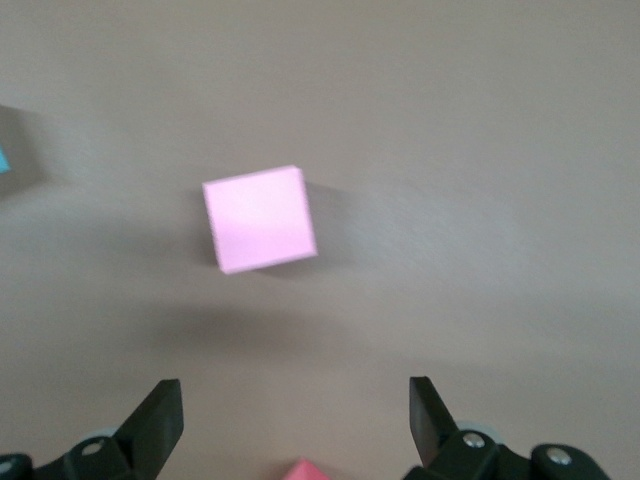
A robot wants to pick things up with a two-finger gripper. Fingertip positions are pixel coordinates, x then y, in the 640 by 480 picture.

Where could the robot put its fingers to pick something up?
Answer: [[207, 233], [320, 209]]

